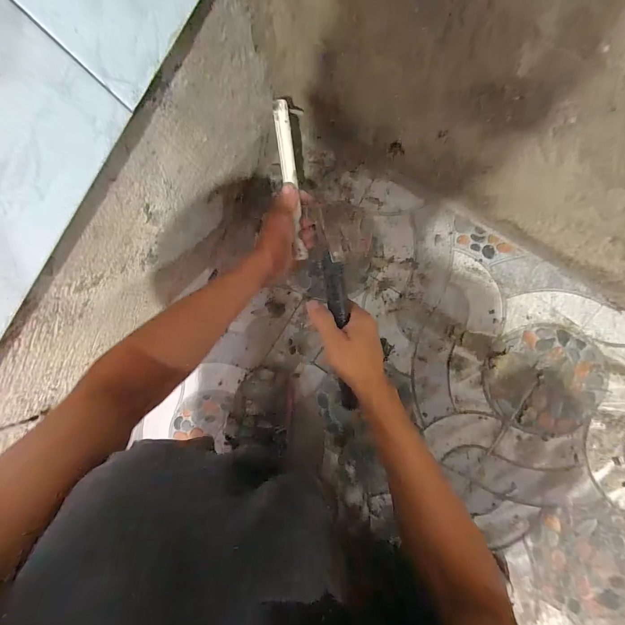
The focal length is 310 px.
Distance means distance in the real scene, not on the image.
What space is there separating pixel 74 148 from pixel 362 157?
409mm

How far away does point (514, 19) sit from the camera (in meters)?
0.223

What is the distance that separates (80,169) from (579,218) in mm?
512

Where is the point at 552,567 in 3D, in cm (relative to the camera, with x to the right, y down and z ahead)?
(37.8, 40.2, 48.7)

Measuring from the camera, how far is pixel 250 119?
1.438ft

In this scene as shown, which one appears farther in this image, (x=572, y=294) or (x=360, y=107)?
(x=572, y=294)

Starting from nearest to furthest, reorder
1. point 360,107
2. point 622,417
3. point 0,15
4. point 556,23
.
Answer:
point 0,15
point 556,23
point 360,107
point 622,417

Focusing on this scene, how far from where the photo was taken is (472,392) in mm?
516

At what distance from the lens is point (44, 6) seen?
0.615 feet

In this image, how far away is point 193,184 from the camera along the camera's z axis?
41.9 cm

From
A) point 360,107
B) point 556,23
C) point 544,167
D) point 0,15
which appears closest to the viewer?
point 0,15

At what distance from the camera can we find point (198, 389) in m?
0.574

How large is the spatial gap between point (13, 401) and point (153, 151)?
32.9cm

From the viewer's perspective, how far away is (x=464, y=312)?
1.697ft

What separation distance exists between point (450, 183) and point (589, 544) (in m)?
0.595

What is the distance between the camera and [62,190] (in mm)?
254

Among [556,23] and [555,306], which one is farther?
[555,306]

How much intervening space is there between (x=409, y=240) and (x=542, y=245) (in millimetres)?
188

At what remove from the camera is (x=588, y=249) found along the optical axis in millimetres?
400

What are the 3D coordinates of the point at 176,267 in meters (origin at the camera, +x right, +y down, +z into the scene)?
(-0.216, -0.072, 0.493)

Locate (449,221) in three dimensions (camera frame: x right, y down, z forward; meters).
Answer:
(0.224, -0.148, 0.503)

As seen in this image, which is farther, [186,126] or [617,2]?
[186,126]

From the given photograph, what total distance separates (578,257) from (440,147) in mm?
245
